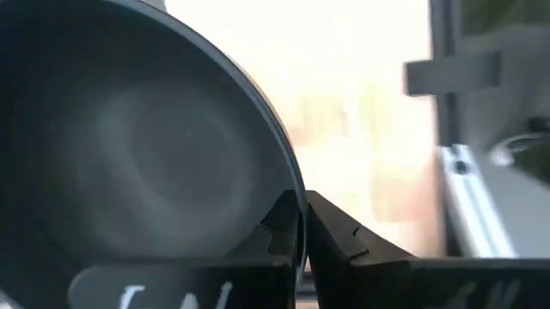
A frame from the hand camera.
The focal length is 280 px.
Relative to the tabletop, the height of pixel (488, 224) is 44mm.
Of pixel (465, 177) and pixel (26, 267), pixel (465, 177) is lower.
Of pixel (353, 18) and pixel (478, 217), pixel (353, 18) is lower.
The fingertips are 132mm off the tabletop.
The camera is 232mm above the tabletop.
